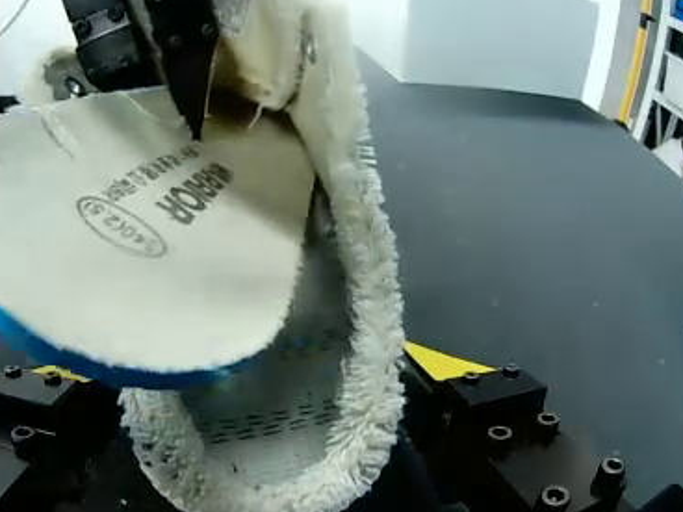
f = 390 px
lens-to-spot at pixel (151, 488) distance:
9.0cm
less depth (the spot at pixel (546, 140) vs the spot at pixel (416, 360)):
The spot at pixel (416, 360)
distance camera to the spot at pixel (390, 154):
25.2cm
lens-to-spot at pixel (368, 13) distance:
42.3cm
